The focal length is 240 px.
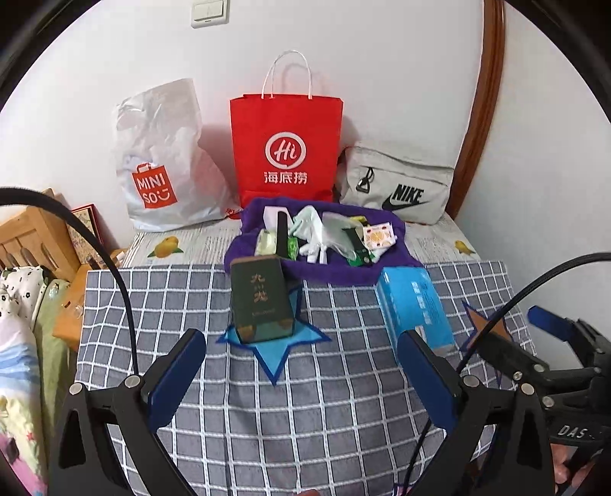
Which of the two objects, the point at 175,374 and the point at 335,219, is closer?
the point at 175,374

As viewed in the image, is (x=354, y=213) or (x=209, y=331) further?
(x=354, y=213)

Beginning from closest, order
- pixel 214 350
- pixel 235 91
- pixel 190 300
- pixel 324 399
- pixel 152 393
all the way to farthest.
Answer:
pixel 152 393
pixel 324 399
pixel 214 350
pixel 190 300
pixel 235 91

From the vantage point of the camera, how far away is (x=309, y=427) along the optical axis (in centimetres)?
24.8

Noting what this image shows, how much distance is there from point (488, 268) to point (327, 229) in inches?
16.60

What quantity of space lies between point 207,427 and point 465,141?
0.984 m

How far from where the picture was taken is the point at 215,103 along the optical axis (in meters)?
0.450

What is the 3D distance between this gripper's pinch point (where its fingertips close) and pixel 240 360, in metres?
0.221

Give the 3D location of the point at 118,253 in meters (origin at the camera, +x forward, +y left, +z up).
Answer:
(0.650, 0.650, 0.039)

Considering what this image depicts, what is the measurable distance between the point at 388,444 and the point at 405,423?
0.129ft

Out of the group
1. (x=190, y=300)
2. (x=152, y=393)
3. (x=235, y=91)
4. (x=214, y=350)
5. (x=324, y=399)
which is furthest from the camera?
(x=235, y=91)

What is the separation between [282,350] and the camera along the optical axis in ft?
1.070

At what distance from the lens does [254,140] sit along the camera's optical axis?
432mm

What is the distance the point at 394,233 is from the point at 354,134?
30.3cm

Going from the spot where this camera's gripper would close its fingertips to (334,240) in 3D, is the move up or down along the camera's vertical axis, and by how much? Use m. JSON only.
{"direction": "up", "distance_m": 0.080}

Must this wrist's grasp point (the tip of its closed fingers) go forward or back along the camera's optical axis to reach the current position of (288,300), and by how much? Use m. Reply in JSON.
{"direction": "forward", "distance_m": 0.188}

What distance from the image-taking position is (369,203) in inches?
21.22

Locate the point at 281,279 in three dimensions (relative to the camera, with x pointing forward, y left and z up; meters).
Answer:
(0.340, 0.029, -0.021)

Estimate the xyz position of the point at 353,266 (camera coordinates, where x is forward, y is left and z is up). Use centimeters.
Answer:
(42.4, -9.6, -0.3)

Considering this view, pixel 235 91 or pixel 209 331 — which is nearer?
pixel 209 331

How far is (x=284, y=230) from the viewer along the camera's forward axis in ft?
1.453

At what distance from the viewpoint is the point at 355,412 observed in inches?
10.40

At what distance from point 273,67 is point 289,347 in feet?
1.939

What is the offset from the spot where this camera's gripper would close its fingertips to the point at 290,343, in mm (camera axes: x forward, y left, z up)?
(204, 16, -82)

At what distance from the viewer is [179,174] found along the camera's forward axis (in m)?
0.373

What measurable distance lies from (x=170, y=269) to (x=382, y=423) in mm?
429

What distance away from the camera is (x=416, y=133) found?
56.3cm
